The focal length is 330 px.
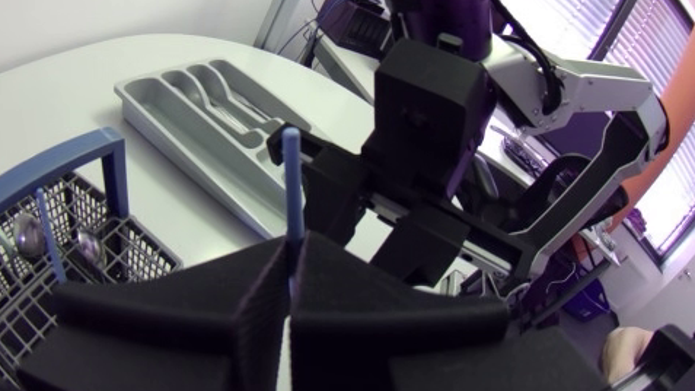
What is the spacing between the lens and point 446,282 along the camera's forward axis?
0.551m

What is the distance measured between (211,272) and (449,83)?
4.18 inches

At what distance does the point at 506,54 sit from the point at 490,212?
1049 millimetres

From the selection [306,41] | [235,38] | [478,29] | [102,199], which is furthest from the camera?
[306,41]

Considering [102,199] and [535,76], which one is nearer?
[535,76]

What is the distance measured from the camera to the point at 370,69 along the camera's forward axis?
127.2cm

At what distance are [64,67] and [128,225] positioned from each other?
0.484m

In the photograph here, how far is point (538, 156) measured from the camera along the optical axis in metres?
1.760

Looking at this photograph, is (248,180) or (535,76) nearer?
(535,76)

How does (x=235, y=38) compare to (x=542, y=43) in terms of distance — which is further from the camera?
(x=542, y=43)

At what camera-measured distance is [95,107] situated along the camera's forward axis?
41.4 cm

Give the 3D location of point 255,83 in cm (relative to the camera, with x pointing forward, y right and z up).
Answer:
(62.4, -18.5, 22.5)

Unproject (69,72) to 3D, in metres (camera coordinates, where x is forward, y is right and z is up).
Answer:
(0.423, -0.519, 0.217)

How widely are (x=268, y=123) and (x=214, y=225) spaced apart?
0.785ft

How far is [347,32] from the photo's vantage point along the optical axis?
49.60 inches

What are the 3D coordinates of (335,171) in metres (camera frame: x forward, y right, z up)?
(0.162, -0.006, 0.012)

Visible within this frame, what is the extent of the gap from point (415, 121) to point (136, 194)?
38.3 centimetres

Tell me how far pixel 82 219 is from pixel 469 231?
0.880 feet

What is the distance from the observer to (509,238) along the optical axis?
15.2cm

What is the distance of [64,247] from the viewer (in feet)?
0.577

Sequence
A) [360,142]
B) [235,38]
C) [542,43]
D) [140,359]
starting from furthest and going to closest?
[542,43] > [235,38] > [360,142] > [140,359]

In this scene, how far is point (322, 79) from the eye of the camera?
0.946m

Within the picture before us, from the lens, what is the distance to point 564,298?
5.293ft
